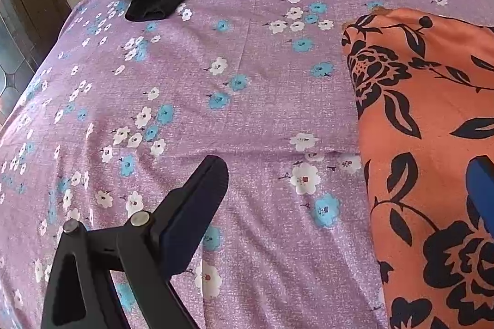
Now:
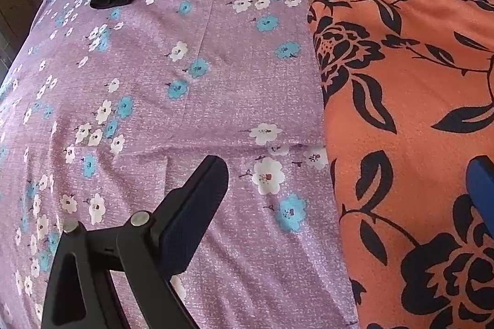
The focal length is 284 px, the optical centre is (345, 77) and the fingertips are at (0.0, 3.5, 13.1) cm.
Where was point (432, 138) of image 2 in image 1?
[450, 143]
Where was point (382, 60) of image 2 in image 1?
[409, 79]
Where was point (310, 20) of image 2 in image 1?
[344, 43]
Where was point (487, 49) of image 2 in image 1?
out of view
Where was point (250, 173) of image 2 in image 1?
[288, 175]
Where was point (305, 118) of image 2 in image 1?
[339, 129]
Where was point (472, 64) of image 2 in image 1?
[485, 83]
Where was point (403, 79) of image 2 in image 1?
[427, 95]
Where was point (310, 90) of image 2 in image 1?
[343, 105]
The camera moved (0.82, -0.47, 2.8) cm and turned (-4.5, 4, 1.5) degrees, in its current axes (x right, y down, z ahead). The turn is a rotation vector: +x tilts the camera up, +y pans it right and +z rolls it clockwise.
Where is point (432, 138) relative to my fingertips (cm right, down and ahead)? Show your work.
In image 1: (450, 143)
Lens distortion: small
Without the rotation = (450, 143) rotated by (4.5, -4, -1.5) degrees = (428, 116)
Disparity in y = 116 - 138 = -22 px
Pixels from centre = 116 - 77 = 39 px
Depth = (focal length × move down - pixels from centre × move ahead) / disparity = (284 × (-0.47) - 39 × 2.8) / (-22) = (-133.48 - 109.2) / (-22) = -242.68 / (-22) = 11.0 cm
Right of the camera ≈ 3.5 cm
Down from the camera ≈ 2.5 cm
From the fingertips = (right, down, depth) - fingertips = (3.5, 2.5, 11.0) - (0.0, 3.5, 13.1) = (3.5, -1.0, -2.1) cm
Between the fingers? maybe
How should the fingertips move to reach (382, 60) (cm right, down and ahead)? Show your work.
In image 1: (409, 79)
Lens distortion: small
Without the rotation = (409, 79) rotated by (4.5, -4, -1.5) degrees = (388, 55)
Disparity in x = 388 - 382 = 6 px, too small to triangulate
Estimated depth ≈ 15.6 cm
Right of the camera = (x - centre x) × depth / focal length = (382 - 345) × 15.6 / 284 = 2.0 cm
Down from the camera = (y - centre y) × depth / focal length = (60 - 77) × 15.6 / 284 = -0.9 cm
From the fingertips = (right, down, depth) - fingertips = (2.0, -0.9, 15.6) - (0.0, 3.5, 13.1) = (2.0, -4.4, 2.5) cm
Between the fingers? no
